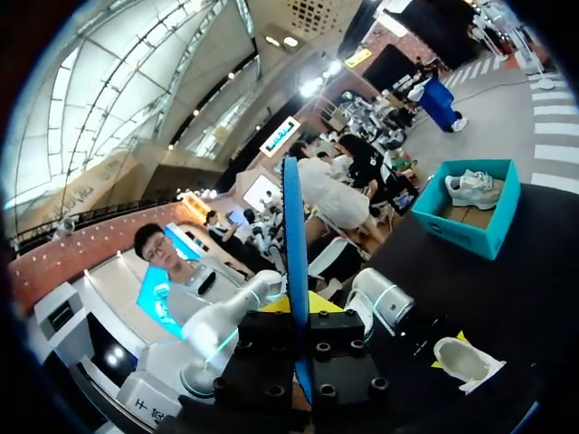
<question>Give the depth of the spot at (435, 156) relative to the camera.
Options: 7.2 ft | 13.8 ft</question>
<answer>7.2 ft</answer>
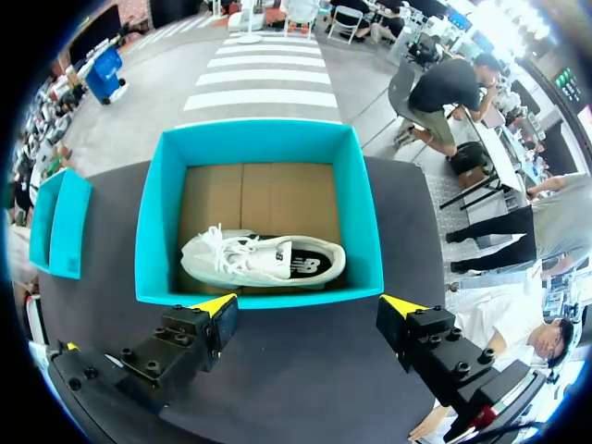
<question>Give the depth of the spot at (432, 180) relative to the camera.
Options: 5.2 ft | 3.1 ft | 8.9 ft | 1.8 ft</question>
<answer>5.2 ft</answer>
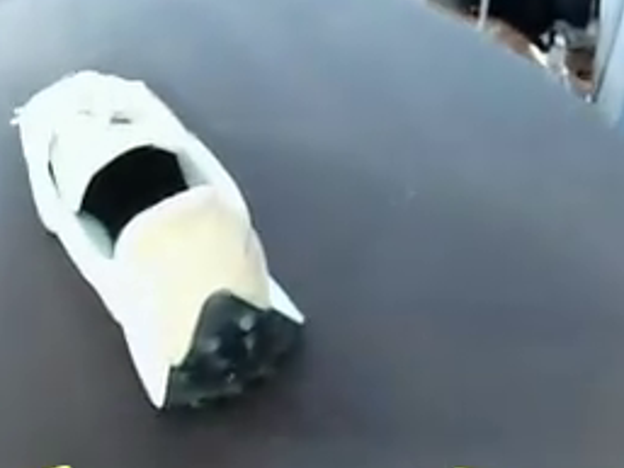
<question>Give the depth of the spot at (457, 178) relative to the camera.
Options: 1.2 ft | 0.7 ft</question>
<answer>1.2 ft</answer>
